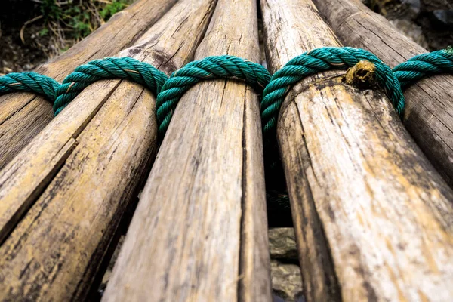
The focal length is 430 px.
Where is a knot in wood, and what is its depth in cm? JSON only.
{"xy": [362, 75], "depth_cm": 34.1}
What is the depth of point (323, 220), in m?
0.272
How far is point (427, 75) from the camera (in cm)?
39.7
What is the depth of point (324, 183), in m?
0.290
